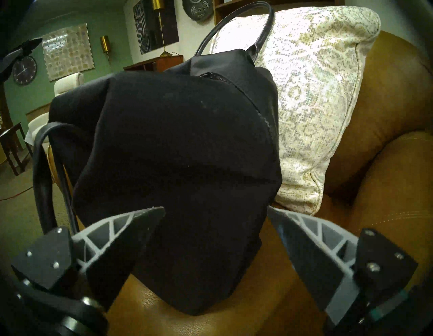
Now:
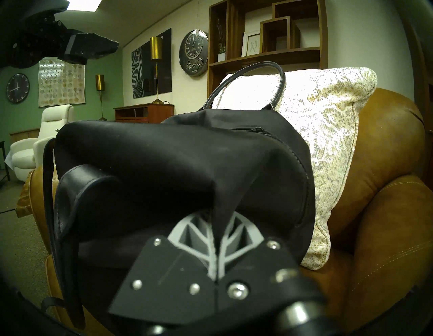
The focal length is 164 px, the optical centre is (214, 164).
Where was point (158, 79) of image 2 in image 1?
[163, 30]
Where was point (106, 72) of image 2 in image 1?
[110, 32]
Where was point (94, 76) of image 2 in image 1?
[98, 39]
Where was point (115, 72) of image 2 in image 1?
[119, 31]
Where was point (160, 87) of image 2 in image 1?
[167, 38]
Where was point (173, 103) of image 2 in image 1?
[182, 54]
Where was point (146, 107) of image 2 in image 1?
[155, 62]
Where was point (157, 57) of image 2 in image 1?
[159, 7]
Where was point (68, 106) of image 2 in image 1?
[78, 74]
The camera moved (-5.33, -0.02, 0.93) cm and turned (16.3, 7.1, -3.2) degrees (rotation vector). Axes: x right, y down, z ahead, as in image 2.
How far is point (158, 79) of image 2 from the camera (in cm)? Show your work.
Match in image 1: (163, 30)
Lens distortion: too large to triangulate
Depth: about 273.7 cm
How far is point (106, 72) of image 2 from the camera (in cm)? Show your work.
Match in image 1: (110, 32)
Lens distortion: too large to triangulate
Depth: about 337.4 cm
